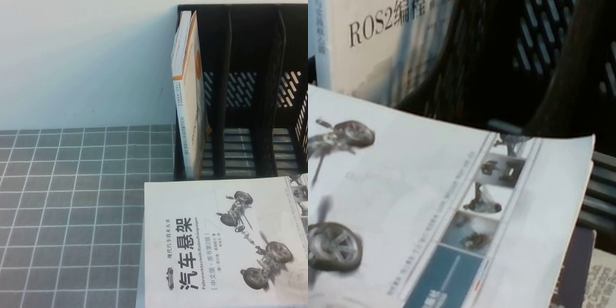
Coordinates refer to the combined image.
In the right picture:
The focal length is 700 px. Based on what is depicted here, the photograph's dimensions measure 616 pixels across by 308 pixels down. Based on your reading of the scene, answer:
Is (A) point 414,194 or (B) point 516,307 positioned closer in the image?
(B) point 516,307

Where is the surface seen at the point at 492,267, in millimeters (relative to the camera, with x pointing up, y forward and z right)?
(-48, 299, 13)

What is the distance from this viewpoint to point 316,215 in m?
0.307

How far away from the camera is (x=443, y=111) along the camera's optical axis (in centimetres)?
55.9

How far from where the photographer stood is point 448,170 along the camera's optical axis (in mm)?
352

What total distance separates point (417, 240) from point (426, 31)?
0.324 meters

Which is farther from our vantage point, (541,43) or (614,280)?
(541,43)

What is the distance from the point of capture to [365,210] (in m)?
0.317

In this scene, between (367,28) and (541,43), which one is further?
(541,43)

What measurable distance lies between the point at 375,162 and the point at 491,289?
0.099m

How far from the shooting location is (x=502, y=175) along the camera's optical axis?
352mm

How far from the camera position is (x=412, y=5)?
56.2cm

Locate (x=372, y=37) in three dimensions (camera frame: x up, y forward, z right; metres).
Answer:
(0.086, 0.522, -0.066)

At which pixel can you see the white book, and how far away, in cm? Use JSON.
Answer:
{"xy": [313, 240], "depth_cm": 29.4}

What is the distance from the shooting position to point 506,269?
0.298 meters

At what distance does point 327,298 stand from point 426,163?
4.21 inches

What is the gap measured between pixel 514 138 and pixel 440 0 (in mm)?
257

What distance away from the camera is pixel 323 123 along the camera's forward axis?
375 mm
